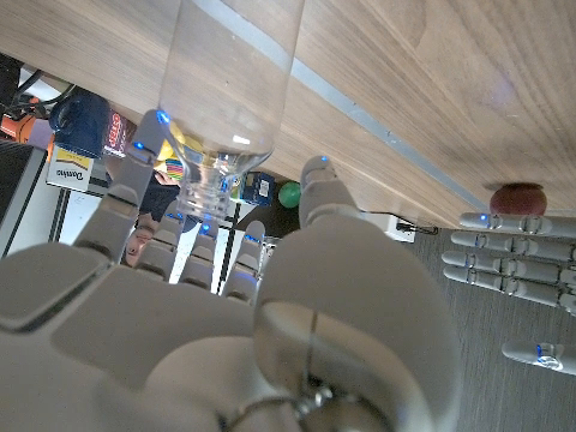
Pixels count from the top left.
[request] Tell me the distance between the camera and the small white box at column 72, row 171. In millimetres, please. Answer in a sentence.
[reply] The camera is separated from the small white box at column 72, row 171 by 622 mm.
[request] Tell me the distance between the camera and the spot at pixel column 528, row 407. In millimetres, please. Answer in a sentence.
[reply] The camera is separated from the spot at pixel column 528, row 407 by 1293 mm.
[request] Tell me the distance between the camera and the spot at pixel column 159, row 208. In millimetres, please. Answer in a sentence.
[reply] The camera is separated from the spot at pixel column 159, row 208 by 1317 mm.
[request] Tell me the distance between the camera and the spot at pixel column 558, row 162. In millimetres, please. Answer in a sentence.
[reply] The camera is separated from the spot at pixel column 558, row 162 by 329 mm.
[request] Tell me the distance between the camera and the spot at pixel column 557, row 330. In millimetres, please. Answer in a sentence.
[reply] The camera is separated from the spot at pixel column 557, row 330 by 1333 mm.
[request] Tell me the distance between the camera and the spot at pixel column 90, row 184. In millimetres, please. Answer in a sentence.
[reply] The camera is separated from the spot at pixel column 90, row 184 by 1465 mm.
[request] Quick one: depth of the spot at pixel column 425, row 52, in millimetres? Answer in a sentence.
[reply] The spot at pixel column 425, row 52 appears at a camera distance of 201 mm.
